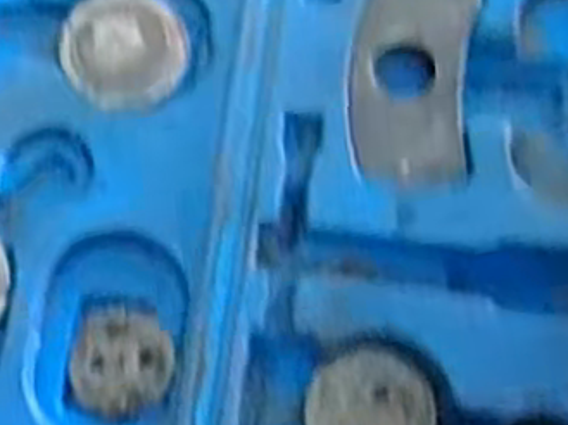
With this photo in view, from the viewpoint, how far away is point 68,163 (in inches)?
18.85

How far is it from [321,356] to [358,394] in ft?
0.06

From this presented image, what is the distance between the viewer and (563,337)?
0.45 meters

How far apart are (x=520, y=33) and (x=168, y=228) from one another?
0.540 ft

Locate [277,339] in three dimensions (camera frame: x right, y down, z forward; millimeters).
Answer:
(-3, 47, 457)

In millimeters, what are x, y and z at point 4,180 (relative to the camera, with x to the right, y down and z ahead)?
(-111, -13, 475)

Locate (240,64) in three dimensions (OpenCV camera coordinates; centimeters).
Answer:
(-1.8, -6.0, 48.9)

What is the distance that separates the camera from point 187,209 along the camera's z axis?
47.2 centimetres

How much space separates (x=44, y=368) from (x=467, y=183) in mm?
177

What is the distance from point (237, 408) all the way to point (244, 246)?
0.206ft

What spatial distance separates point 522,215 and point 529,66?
66 millimetres

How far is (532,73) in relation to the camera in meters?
0.49

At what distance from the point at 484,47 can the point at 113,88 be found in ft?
0.50

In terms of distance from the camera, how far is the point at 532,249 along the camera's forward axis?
0.46 m

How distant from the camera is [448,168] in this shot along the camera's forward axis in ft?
1.56

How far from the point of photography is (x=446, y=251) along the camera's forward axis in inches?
18.29

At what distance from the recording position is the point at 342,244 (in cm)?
46.7

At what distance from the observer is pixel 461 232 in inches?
18.36

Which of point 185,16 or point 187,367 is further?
point 185,16
